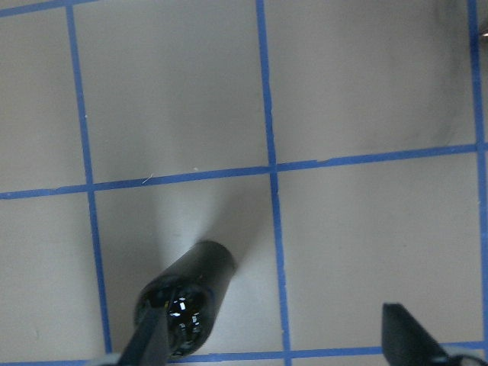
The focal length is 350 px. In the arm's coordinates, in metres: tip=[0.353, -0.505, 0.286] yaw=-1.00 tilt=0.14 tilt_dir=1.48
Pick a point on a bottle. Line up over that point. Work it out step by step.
Bottle: pixel (191, 289)
Going straight down, the gripper lands at: (281, 227)
Error right in the image ≈ -0.078 m
Error up in the image ≈ -0.037 m
Image right, in the arm's axes = (cos(yaw), sin(yaw)) = (cos(-1.00), sin(-1.00)) = (0.540, -0.841)
Image up, in the arm's axes = (-sin(yaw), cos(yaw)) = (0.841, 0.540)
Move = error right × image right + error up × image up = -0.078 × (0.540, -0.841) + (-0.037) × (0.841, 0.540) = (-0.073, 0.046) m
Target = tip + move = (0.353, -0.505) + (-0.073, 0.046) = (0.280, -0.459) m
Distance to move = √((-0.073)² + 0.046²) = 0.086 m
Lined up before the move (within 0.02 m)? 0.086 ≥ 0.02, so no
